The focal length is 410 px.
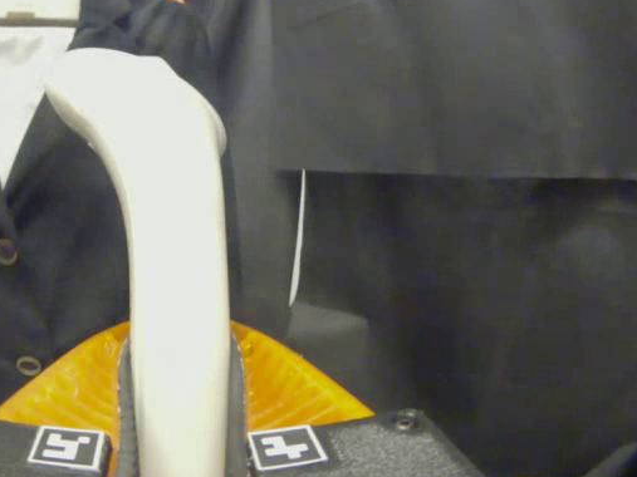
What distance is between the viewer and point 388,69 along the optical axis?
676 mm

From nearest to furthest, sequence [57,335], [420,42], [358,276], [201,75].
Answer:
1. [57,335]
2. [201,75]
3. [420,42]
4. [358,276]

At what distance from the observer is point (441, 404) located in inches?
33.42

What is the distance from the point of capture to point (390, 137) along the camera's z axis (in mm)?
703

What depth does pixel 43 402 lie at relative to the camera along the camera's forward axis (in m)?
0.078

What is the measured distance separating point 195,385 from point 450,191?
706 millimetres

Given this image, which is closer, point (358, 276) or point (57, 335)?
point (57, 335)

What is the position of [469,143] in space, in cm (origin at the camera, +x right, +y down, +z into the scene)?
(24.5, -15.1, 58.9)

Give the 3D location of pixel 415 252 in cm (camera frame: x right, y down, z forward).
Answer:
(20.4, 4.1, 82.9)

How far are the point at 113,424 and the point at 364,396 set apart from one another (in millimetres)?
1039

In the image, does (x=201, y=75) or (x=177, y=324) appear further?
(x=201, y=75)

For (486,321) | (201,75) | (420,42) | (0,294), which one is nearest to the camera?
(0,294)

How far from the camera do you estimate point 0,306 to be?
256mm

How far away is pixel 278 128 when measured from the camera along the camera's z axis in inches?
36.58

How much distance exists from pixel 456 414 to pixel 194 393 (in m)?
0.936

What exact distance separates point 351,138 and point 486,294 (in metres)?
0.439

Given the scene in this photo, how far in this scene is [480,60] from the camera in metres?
0.538

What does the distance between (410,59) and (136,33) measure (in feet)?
1.613

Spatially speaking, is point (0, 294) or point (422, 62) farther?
point (422, 62)

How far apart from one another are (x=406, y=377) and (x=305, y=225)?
0.529 m

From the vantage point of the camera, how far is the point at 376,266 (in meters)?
0.929

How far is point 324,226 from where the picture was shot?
1.025 m

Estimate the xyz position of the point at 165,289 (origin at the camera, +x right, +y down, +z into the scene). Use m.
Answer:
(-0.039, 0.016, 0.101)
